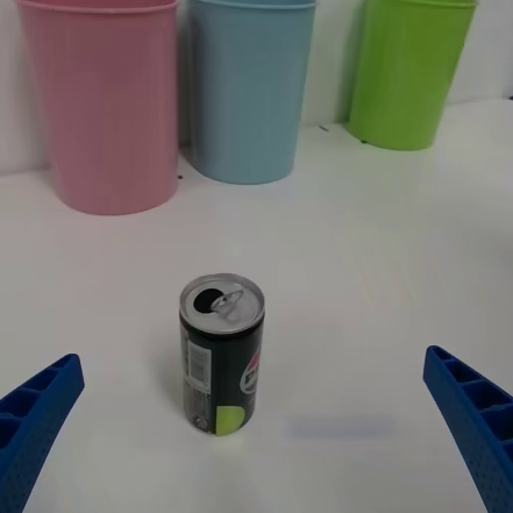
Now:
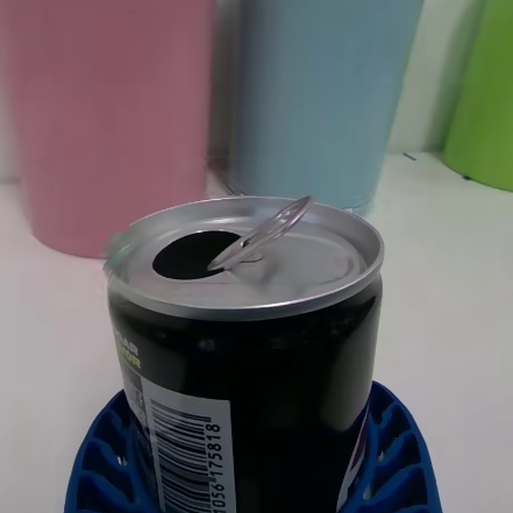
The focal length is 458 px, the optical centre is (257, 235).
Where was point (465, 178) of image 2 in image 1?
[362, 142]
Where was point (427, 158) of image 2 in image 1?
[337, 128]
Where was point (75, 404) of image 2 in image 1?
[128, 289]
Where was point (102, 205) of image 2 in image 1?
[118, 180]
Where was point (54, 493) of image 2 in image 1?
[131, 323]
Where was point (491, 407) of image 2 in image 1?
[353, 272]
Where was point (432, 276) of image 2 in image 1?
[330, 209]
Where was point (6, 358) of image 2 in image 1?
[81, 272]
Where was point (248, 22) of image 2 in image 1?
[199, 52]
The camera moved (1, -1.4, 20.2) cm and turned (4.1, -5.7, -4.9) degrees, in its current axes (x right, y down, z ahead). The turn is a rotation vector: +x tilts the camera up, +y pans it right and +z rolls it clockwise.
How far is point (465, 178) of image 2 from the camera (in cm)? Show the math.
In image 1: (362, 142)
Lens distortion: small
Without the rotation = (362, 142) rotated by (-4.1, 5.7, 4.9) degrees = (416, 185)
Disparity in x = 416 - 465 = -49 px
Pixels from centre = 416 - 257 = 159 px
Depth = (focal length * move right - pixels from centre * move ahead) / disparity = (458 * 1 - 159 * 20.2) / (-49) = (458 - 3211.8) / (-49) = -2753.8 / (-49) = 56.2 cm
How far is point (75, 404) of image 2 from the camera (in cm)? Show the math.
In image 1: (128, 289)
Lens distortion: small
Without the rotation = (128, 289) rotated by (-4.1, 5.7, 4.9) degrees = (169, 312)
Disparity in x = 169 - 75 = 94 px
Pixels from centre = 169 - 257 = -88 px
Depth = (focal length * move right - pixels from centre * move ahead) / disparity = (458 * 1 - (-88) * 20.2) / 94 = (458 - (-1777.6)) / 94 = 2235.6 / 94 = 23.8 cm
